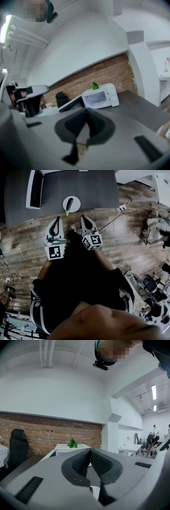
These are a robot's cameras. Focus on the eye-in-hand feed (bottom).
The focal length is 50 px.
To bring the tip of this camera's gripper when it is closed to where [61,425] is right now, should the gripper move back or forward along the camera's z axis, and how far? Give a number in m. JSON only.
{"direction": "forward", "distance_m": 0.777}

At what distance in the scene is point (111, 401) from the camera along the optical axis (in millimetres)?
1022

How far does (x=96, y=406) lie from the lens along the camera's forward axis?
3.566 feet

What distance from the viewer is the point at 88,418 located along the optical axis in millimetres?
958

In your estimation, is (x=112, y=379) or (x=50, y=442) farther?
(x=112, y=379)

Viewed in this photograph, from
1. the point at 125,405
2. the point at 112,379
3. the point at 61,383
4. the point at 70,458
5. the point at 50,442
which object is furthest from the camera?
the point at 125,405

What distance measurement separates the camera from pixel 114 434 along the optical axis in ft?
3.545

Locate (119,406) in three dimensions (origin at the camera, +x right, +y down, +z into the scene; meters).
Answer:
(0.898, -0.498, 1.112)

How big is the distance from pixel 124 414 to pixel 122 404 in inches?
19.00

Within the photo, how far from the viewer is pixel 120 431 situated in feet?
5.022

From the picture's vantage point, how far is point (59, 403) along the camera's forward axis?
796 millimetres

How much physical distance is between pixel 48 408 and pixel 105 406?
1.194 metres

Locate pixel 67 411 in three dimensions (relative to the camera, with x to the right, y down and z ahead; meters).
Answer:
(-0.300, -0.223, 0.831)

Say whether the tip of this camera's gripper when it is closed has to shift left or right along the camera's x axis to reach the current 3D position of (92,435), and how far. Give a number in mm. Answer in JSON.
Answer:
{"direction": "right", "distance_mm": 144}

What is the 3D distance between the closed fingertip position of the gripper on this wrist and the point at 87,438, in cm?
95.1

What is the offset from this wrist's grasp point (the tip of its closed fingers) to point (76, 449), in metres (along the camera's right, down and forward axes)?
(-0.123, 0.221, 0.431)

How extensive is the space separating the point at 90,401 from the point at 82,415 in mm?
395

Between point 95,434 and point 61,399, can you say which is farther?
point 95,434

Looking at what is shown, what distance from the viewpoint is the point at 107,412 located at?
3.471 feet

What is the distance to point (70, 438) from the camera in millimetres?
912

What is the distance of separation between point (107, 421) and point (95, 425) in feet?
1.025

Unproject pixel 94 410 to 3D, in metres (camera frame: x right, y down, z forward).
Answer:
(0.203, -0.324, 1.051)

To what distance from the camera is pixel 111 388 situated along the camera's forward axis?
1093 millimetres

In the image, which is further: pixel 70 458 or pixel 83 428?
pixel 83 428

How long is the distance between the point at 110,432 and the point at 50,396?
1396mm

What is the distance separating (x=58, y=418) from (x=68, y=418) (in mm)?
184

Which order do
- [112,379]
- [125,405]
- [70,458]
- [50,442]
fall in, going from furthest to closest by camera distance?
[125,405] > [112,379] > [50,442] > [70,458]
